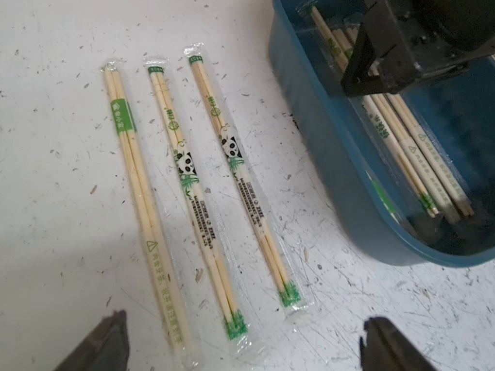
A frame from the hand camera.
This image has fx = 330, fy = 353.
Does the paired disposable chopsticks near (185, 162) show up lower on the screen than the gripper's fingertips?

no

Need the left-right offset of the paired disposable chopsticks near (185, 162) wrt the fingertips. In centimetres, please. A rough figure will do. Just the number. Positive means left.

5

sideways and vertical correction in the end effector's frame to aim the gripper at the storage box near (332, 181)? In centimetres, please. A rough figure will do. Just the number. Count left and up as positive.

[-6, -4]

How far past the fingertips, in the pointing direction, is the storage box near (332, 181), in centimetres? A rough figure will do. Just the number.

14

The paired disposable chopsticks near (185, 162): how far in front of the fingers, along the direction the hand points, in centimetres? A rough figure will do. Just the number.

15

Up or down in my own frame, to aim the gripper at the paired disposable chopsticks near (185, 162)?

down

